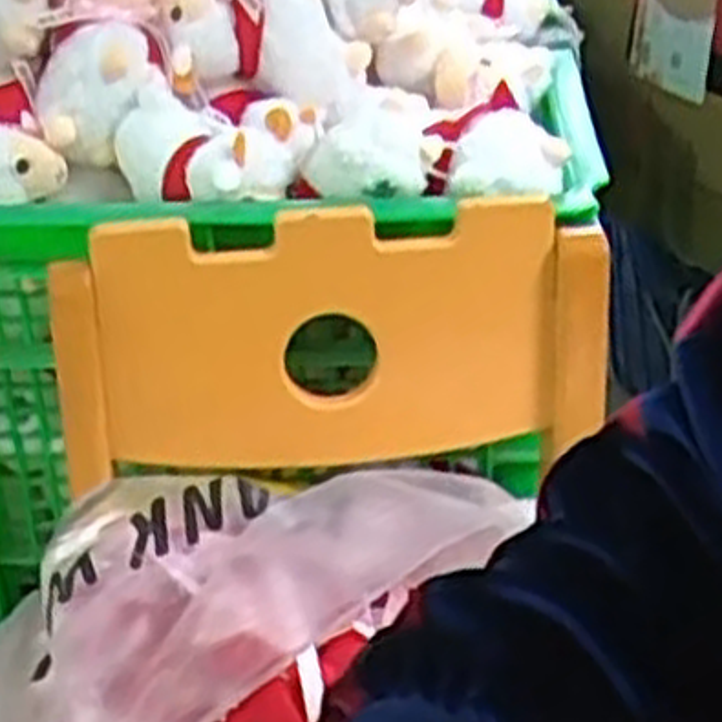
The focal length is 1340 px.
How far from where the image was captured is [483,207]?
68.2 cm

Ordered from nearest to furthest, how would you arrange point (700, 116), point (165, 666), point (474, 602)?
1. point (474, 602)
2. point (165, 666)
3. point (700, 116)

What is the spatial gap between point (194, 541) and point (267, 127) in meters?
0.229

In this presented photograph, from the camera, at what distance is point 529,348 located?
0.708 metres

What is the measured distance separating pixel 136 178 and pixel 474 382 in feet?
0.758

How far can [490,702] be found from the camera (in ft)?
1.119

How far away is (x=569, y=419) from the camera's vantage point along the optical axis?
2.318ft

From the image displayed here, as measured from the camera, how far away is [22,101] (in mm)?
768

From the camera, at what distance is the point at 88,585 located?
0.666 metres

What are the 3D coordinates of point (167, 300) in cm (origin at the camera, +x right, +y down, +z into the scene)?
(-9.8, -3.1, 67.2)

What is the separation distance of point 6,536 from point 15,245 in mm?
208

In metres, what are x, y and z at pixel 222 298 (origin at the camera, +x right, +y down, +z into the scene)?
(-0.071, -0.032, 0.676)

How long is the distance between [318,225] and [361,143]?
6.7 centimetres

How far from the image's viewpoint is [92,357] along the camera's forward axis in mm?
675

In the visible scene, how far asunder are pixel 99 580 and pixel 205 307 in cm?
14.7

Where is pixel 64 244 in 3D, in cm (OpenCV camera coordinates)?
(-15.8, -6.2, 70.7)

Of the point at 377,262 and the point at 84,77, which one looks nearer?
the point at 377,262

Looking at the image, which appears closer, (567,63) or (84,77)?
(84,77)

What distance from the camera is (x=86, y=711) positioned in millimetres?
619

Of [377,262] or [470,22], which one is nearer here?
[377,262]

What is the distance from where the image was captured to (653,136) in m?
1.119

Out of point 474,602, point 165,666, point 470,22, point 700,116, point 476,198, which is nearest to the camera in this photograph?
point 474,602

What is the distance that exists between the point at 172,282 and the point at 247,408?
0.258 ft
